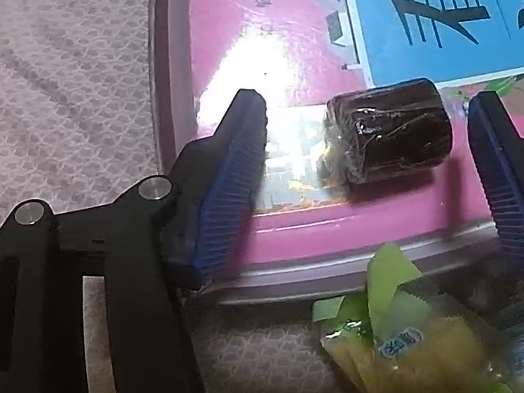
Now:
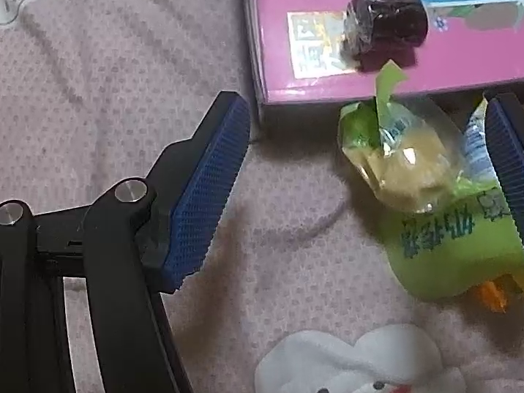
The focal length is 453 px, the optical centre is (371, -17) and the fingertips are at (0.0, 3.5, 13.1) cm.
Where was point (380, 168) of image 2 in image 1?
[376, 391]
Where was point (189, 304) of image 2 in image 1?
out of view
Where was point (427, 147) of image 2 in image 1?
[450, 356]
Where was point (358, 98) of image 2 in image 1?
[342, 287]
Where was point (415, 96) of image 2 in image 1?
[433, 274]
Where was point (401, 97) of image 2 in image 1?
[412, 285]
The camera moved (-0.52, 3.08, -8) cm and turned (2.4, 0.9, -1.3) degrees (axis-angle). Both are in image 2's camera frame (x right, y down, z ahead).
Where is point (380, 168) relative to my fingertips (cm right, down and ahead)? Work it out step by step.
Same point in image 1: (376, 391)
Lens distortion: too large to triangulate
Depth by eye ~ 14.8 cm
Right of the camera ~ 0.3 cm
Down from the camera ~ 6.4 cm
From the fingertips = (right, down, depth) - fingertips = (0.3, 6.4, 14.8) - (0.0, 3.5, 13.1) = (0.3, 2.9, 1.7) cm
Between the fingers? no
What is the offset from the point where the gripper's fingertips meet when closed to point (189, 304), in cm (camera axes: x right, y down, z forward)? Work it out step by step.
Same point in image 1: out of view, so can't triangulate
Depth by eye ~ 12.4 cm
Right of the camera ~ -6.6 cm
Down from the camera ~ 11.6 cm
From the fingertips = (right, down, depth) - fingertips = (-6.6, 11.6, 12.4) - (0.0, 3.5, 13.1) = (-6.6, 8.1, -0.7) cm
Between the fingers? no
